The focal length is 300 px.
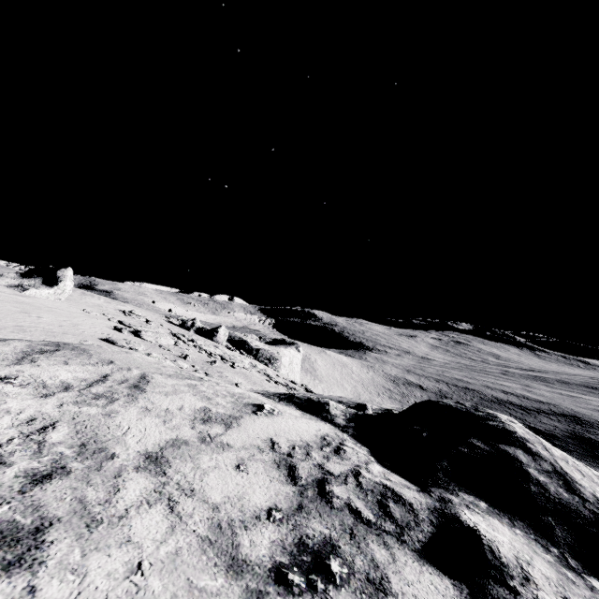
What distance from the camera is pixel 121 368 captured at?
829 centimetres

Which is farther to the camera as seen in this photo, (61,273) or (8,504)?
(61,273)

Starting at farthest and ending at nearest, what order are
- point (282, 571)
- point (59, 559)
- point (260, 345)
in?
point (260, 345) > point (282, 571) > point (59, 559)

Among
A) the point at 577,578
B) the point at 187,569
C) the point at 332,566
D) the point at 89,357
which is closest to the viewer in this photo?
the point at 187,569

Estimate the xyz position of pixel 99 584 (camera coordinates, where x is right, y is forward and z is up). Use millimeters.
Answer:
(-1955, 2930, -2788)

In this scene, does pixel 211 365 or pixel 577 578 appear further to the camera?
pixel 211 365

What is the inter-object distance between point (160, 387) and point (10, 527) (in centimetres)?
455

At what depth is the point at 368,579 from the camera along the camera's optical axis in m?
3.96

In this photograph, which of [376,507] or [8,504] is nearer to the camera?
[8,504]

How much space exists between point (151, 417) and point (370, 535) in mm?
4607

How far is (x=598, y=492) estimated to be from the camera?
7.05 meters

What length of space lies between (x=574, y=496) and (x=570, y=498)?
197 mm

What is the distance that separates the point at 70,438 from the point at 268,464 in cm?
336

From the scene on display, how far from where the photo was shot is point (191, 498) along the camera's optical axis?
4.41 meters

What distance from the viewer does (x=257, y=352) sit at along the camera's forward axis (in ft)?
156

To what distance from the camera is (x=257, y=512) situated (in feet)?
14.9

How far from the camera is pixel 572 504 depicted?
629 cm

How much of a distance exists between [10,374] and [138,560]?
5.32m

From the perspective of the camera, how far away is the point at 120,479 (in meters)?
4.33

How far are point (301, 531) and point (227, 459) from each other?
183cm

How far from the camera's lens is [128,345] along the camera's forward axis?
50.0 feet

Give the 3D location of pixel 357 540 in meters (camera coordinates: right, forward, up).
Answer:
(0.87, 4.53, -3.65)

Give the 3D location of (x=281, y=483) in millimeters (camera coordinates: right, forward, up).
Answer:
(-323, 5309, -3260)
